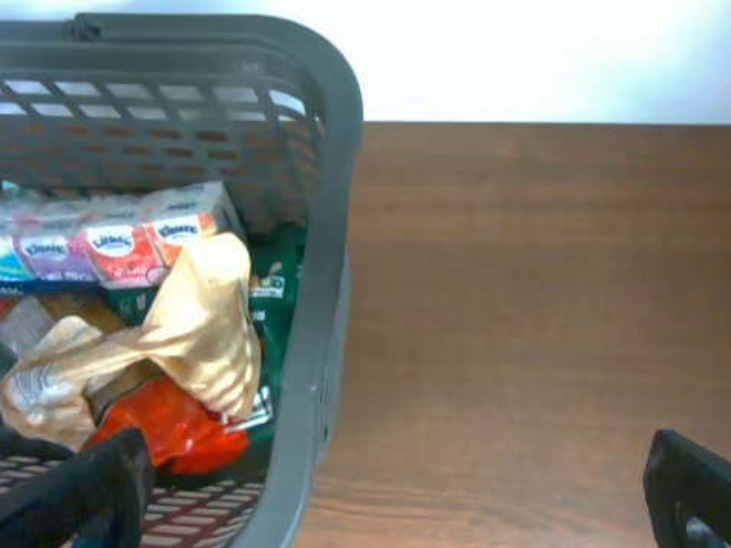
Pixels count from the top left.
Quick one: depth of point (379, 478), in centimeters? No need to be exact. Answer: Its depth is about 46 centimeters.
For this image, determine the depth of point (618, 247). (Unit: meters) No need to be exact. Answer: About 0.50 meters.
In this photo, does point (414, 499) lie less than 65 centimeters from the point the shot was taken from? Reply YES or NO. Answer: YES
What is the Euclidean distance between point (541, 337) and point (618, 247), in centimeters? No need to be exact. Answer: Looks like 13 centimeters.
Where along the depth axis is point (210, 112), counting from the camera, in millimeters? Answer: Roughly 343 millimeters from the viewpoint.
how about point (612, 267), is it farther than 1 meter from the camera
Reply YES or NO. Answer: NO
